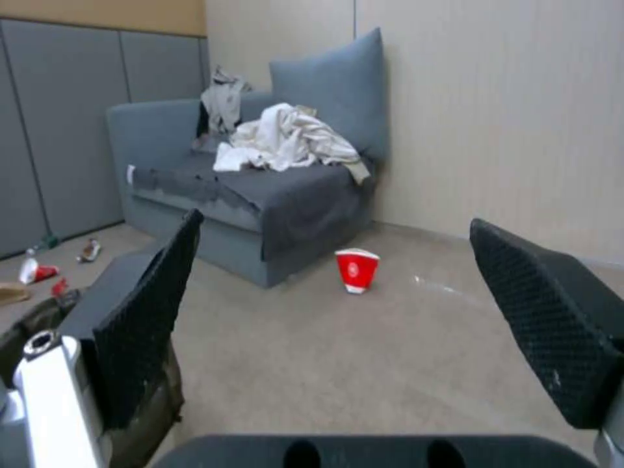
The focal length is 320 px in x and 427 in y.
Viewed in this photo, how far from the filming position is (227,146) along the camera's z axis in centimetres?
154.0

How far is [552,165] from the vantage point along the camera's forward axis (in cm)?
115.1

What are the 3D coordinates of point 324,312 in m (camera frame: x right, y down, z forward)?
(0.039, 0.180, 1.009)

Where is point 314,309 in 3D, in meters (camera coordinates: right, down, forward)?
(0.010, 0.177, 1.029)

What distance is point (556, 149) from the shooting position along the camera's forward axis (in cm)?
113.5

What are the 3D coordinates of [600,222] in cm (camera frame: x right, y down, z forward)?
(101.5, -3.8, 109.9)

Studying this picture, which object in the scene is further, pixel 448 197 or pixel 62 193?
pixel 62 193

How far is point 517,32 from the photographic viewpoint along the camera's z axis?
1139 mm

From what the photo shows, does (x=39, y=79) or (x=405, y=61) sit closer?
(x=405, y=61)

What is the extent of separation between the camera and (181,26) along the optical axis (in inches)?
83.32

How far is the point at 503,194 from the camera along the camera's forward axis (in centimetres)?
127.2

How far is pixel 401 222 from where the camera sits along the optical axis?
158.2cm

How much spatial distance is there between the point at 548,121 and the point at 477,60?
0.308 m

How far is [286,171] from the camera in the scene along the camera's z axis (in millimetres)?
1315

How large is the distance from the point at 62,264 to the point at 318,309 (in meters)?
1.328

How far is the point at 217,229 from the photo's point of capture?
1.283 meters

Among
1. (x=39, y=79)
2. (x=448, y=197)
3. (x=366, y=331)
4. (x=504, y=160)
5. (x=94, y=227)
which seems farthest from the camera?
(x=94, y=227)

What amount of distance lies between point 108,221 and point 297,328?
1.620 metres

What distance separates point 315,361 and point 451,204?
36.12 inches

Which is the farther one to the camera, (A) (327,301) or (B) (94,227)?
(B) (94,227)

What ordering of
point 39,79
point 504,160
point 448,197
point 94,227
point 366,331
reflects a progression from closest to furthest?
point 366,331
point 504,160
point 448,197
point 39,79
point 94,227

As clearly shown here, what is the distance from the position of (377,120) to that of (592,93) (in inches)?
29.84

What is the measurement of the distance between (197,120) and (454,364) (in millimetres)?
1896
